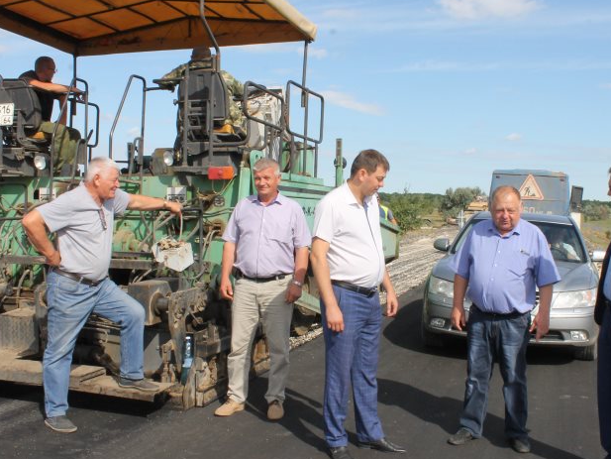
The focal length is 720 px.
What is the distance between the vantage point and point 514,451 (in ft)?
16.5

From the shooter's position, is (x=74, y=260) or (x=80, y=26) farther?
(x=80, y=26)

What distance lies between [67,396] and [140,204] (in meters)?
1.63

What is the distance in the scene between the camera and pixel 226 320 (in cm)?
659

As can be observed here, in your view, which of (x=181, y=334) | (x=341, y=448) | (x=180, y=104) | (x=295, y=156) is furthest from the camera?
(x=295, y=156)

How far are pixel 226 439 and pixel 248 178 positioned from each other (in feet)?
8.28

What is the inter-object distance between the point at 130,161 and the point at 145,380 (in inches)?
118

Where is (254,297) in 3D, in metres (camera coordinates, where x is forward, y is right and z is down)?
(5.67, -0.41, 0.54)

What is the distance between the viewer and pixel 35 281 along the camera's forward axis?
708 cm

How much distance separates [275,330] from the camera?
5.66 m

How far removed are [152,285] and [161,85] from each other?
325 cm

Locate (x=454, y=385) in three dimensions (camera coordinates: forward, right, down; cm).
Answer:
(680, 141, 147)

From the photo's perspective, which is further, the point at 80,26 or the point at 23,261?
the point at 80,26

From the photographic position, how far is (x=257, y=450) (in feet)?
16.0

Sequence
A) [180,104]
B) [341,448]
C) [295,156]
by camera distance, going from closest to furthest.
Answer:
1. [341,448]
2. [180,104]
3. [295,156]

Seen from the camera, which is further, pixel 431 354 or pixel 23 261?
pixel 431 354

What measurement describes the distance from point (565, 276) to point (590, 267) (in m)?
0.63

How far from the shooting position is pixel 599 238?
1734 inches

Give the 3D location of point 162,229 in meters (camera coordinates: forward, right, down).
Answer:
(6.70, -1.34, 0.00)

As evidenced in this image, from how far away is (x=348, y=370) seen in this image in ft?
15.5

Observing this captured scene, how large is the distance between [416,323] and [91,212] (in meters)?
5.93

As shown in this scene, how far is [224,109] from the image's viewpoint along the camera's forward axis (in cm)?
664

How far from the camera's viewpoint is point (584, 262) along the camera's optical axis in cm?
862
